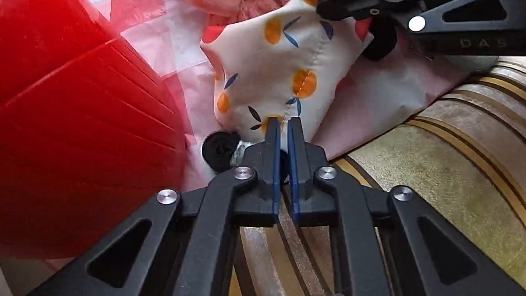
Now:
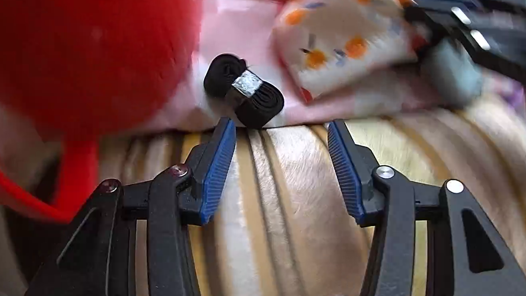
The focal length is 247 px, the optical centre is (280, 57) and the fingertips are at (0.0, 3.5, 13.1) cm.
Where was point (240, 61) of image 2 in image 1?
[230, 134]
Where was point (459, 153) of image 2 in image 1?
[501, 126]
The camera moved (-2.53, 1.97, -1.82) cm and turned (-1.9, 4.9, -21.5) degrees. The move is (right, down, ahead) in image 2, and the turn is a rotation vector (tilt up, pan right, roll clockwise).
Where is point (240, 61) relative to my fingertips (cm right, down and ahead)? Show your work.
In image 1: (230, 134)
Lens distortion: small
With the camera's turn undone = (230, 134) rotated by (1.9, -4.9, 21.5) degrees = (185, 99)
Parallax in x = 185 − 240 = -55 px
Pixels from centre = 185 − 280 = -95 px
Depth = (focal length × move right − pixels from centre × move ahead) ÷ parallax = (247 × (-2.53) − (-95) × (-1.82)) ÷ (-55) = (-624.91 − 172.9) ÷ (-55) = -797.81 ÷ (-55) = 14.5 cm
Right of the camera = (x − centre x) × depth ÷ focal length = (240 − 280) × 14.5 ÷ 247 = -2.3 cm
Down from the camera = (y − centre y) × depth ÷ focal length = (61 − 57) × 14.5 ÷ 247 = 0.2 cm
From the fingertips = (right, down, depth) − fingertips = (-2.3, 0.2, 14.5) − (0.0, 3.5, 13.1) = (-2.3, -3.3, 1.4) cm
Between the fingers? no
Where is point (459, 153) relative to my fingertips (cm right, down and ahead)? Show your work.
In image 1: (501, 126)
Lens distortion: too large to triangulate
Depth ≈ 14.8 cm
Right of the camera ≈ 14.4 cm
Down from the camera ≈ 7.7 cm
From the fingertips = (right, down, depth) − fingertips = (14.4, 7.7, 14.8) − (0.0, 3.5, 13.1) = (14.4, 4.2, 1.7) cm
Between the fingers? no
